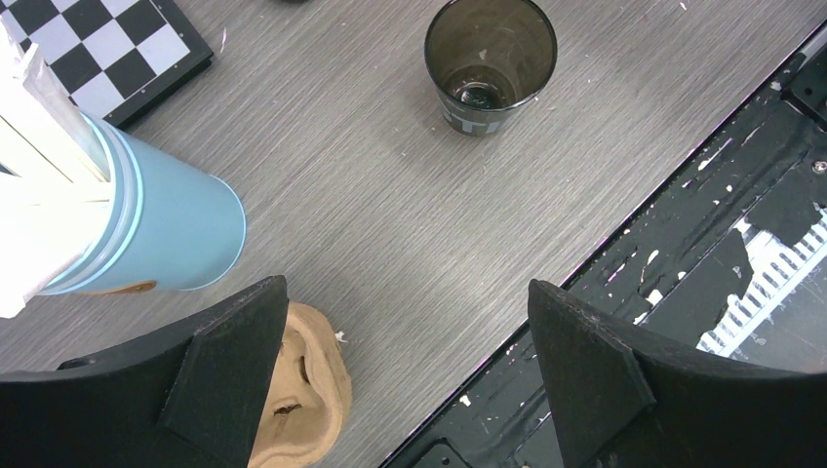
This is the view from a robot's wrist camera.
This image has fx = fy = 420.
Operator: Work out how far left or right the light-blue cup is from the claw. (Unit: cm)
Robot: Centering the tool tip on the light-blue cup calls for a sideways translation of 15.5 cm left.
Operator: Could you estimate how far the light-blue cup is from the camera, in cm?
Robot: The light-blue cup is at a depth of 26.9 cm.
